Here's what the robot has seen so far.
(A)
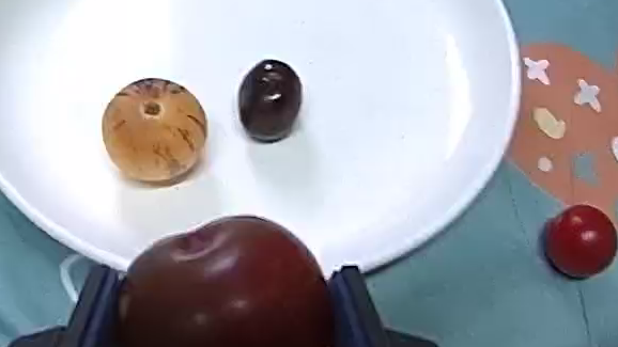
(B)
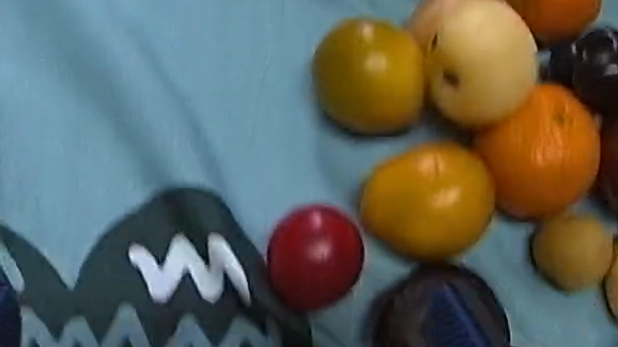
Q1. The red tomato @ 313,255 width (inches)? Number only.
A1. 1.2

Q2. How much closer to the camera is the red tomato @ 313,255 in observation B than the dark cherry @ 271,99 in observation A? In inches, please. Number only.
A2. 3.3

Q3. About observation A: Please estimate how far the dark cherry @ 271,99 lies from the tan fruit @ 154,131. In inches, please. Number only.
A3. 2.0

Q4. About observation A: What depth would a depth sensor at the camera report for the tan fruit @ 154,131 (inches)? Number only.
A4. 9.7

